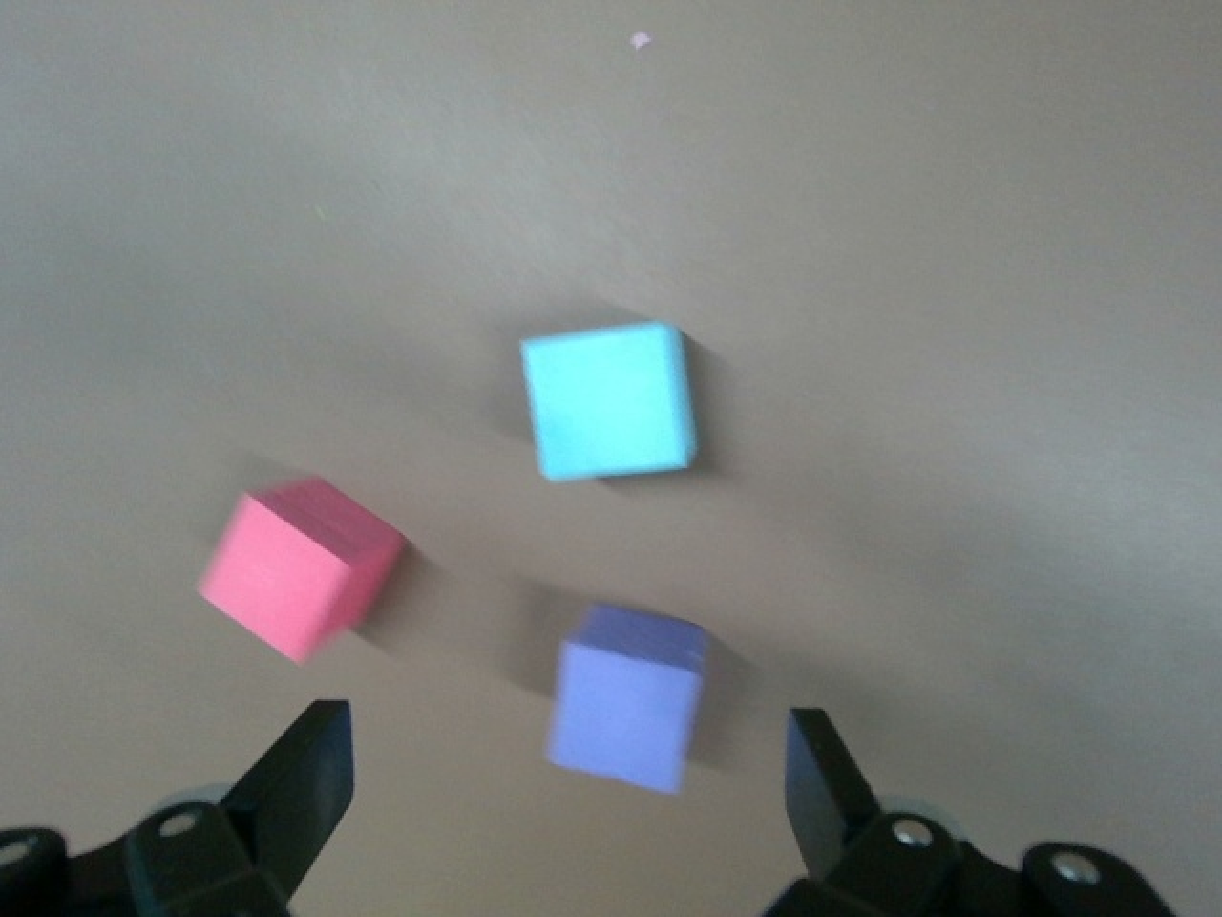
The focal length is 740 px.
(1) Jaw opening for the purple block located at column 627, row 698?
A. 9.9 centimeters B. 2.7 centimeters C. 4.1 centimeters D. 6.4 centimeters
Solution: D
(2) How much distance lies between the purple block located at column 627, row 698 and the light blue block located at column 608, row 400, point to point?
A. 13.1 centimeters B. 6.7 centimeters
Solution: A
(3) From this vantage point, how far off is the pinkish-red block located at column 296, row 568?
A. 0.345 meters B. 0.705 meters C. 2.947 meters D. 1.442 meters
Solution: A
